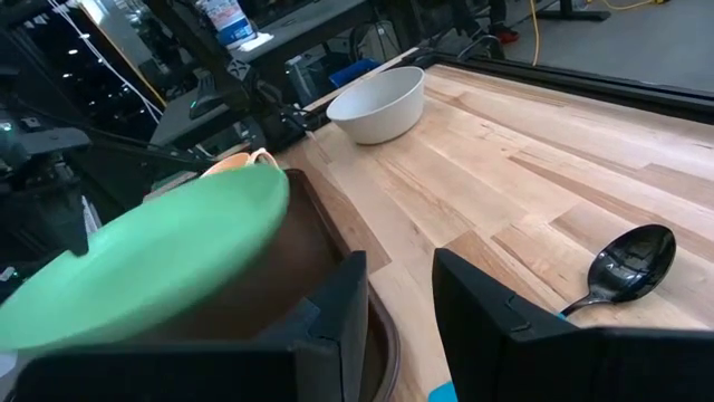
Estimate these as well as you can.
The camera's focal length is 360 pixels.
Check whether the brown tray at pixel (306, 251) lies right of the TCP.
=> No.
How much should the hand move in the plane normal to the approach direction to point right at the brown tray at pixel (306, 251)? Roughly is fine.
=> Left: 0.08 metres / down: 0.15 metres.
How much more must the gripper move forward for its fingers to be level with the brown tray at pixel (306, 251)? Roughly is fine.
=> 0.29 metres.
